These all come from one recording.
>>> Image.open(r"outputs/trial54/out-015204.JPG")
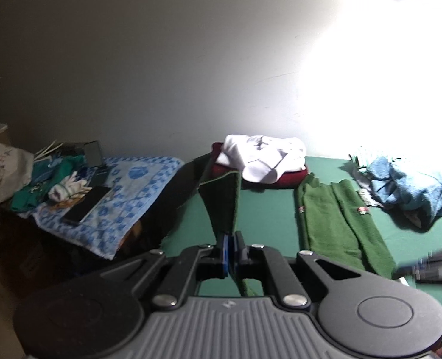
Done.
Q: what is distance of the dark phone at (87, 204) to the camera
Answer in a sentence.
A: The camera is separated from the dark phone at (87, 204) by 0.550 m.
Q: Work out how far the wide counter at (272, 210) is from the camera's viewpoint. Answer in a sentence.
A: Seen from the camera, the wide counter at (272, 210) lies at a depth of 0.516 m.
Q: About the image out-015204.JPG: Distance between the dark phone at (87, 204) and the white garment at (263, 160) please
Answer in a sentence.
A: From the dark phone at (87, 204) to the white garment at (263, 160) it is 0.513 m.
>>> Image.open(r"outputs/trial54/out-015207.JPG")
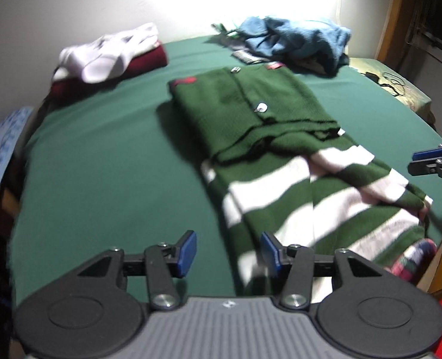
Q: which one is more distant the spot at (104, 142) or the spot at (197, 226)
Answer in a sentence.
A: When the spot at (104, 142) and the spot at (197, 226) are compared by camera distance, the farther is the spot at (104, 142).
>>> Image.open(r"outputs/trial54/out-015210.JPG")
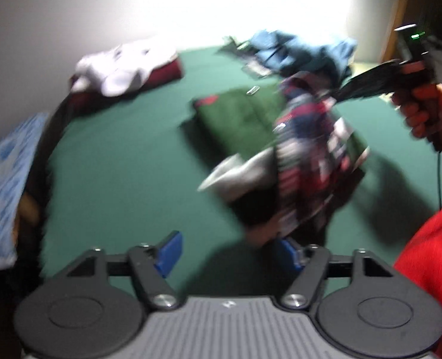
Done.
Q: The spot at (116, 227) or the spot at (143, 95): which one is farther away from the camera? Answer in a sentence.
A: Checking the spot at (116, 227) against the spot at (143, 95), the farther from the camera turns out to be the spot at (143, 95).
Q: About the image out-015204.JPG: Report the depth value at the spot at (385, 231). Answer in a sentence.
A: The spot at (385, 231) lies at roughly 0.417 m from the camera.
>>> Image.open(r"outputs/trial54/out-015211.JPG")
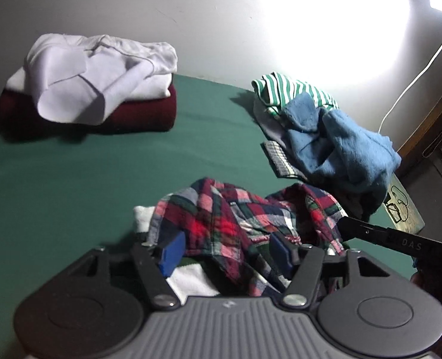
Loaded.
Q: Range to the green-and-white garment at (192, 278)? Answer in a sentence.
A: Along the camera's viewing axis, the green-and-white garment at (192, 278) is 0.144 m out.
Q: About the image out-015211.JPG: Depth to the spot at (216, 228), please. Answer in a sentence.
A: The camera is separated from the spot at (216, 228) by 0.169 m.
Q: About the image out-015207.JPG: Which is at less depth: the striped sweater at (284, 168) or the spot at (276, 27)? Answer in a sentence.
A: Looking at the striped sweater at (284, 168) and the spot at (276, 27), what sits nearer the lens is the striped sweater at (284, 168).
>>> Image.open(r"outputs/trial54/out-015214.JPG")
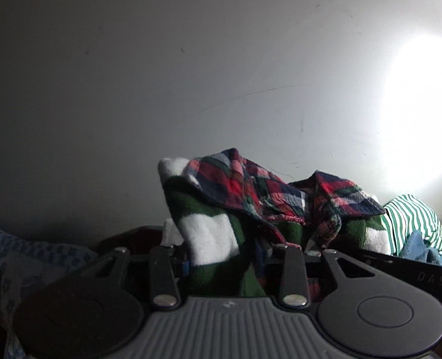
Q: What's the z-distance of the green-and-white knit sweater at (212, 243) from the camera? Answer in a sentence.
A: Relative to the camera, the green-and-white knit sweater at (212, 243) sits at a depth of 0.113 m.
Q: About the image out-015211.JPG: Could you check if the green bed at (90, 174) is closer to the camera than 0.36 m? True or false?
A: True
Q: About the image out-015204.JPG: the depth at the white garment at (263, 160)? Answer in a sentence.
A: The white garment at (263, 160) is at a depth of 0.596 m.
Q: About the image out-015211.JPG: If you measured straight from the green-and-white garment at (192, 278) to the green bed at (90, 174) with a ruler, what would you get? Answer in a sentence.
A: From the green-and-white garment at (192, 278) to the green bed at (90, 174) it is 0.164 m.
